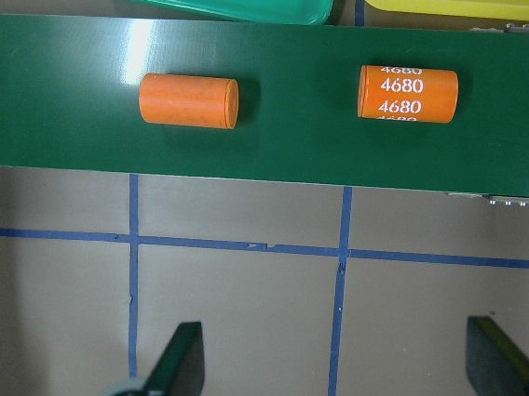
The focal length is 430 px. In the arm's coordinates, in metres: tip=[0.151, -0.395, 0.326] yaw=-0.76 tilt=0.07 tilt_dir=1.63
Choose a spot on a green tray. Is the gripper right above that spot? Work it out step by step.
Green tray: pixel (73, 70)
Spot straight below the gripper: (327, 205)
Offset right in the image ≈ -0.242 m
Offset up in the image ≈ 0.146 m
Image right, in the arm's axes = (cos(yaw), sin(yaw)) = (cos(-0.76), sin(-0.76)) = (0.725, -0.689)
Image up, in the arm's axes = (-sin(yaw), cos(yaw)) = (0.689, 0.725)
Move = offset right * image right + offset up * image up = -0.242 * (0.725, -0.689) + 0.146 * (0.689, 0.725) = (-0.075, 0.273) m
Target = tip + move = (0.151, -0.395) + (-0.075, 0.273) = (0.076, -0.122) m
Distance to move = sqrt((-0.075)^2 + 0.273^2) = 0.283 m
Lined up (within 0.02 m)? 0.283 >= 0.02, so no
